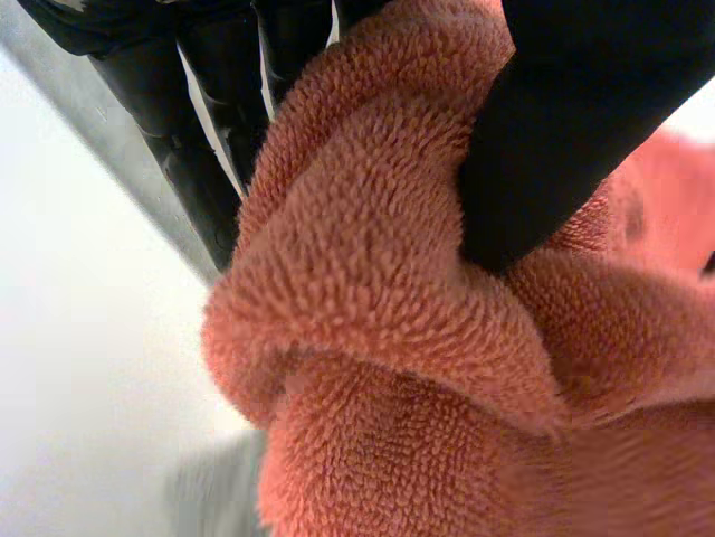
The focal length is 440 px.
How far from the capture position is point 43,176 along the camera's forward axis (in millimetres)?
401

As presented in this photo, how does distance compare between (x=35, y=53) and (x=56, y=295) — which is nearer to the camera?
(x=56, y=295)

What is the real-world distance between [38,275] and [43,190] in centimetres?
8.4

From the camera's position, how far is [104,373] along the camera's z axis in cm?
35.7

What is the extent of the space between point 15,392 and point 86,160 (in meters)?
0.237

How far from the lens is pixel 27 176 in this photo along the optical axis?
39.1 cm

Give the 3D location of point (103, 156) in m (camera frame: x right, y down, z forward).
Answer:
(-0.277, -0.126, 0.472)

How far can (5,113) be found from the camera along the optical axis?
40.0 cm

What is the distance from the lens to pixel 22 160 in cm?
39.5

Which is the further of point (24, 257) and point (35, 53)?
point (35, 53)

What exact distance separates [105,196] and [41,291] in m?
0.122

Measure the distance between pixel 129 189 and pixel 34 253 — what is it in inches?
5.30

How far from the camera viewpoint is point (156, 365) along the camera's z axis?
0.372m

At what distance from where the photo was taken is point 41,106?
1.431 feet

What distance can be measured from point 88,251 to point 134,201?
100 millimetres

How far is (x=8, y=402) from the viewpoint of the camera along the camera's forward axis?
32.9cm

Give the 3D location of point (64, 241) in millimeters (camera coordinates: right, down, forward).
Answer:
(-262, -28, 388)

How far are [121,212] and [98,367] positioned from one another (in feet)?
0.554

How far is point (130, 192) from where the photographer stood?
0.479 metres

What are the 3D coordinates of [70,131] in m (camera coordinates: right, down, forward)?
(-0.298, -0.146, 0.450)

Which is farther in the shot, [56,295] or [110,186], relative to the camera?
[110,186]
